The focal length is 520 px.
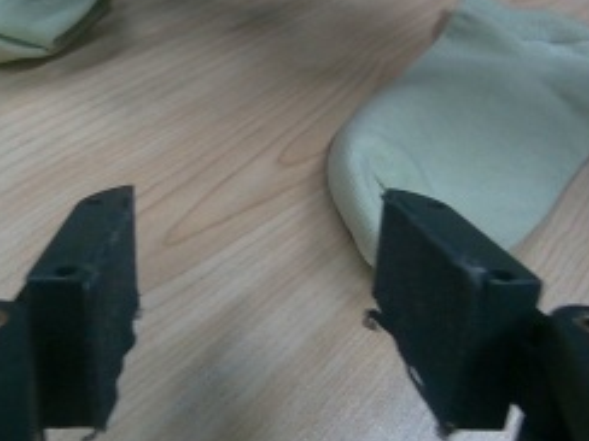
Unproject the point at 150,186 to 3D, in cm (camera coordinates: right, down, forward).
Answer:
(-4.4, -1.0, 15.6)

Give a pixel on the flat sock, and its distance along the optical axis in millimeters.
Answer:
(481, 128), 209 millimeters

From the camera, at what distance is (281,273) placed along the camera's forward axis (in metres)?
0.149

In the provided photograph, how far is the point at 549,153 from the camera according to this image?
209mm

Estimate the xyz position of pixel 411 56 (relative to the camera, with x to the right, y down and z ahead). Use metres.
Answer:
(0.049, -0.071, 0.234)

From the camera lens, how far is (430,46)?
0.784ft

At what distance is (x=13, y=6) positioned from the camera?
0.553 feet

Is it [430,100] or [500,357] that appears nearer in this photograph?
[500,357]

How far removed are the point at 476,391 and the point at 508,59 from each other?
199mm

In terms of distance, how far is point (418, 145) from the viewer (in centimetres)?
19.2

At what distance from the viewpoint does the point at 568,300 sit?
0.171 m

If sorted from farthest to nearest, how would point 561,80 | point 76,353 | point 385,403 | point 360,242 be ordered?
point 561,80, point 360,242, point 385,403, point 76,353

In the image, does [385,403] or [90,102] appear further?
[90,102]

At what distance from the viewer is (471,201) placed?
18.2 centimetres

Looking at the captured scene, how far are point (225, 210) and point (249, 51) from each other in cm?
8.3

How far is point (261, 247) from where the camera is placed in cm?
15.3

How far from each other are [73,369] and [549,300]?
14.4 centimetres

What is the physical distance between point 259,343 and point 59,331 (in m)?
0.074
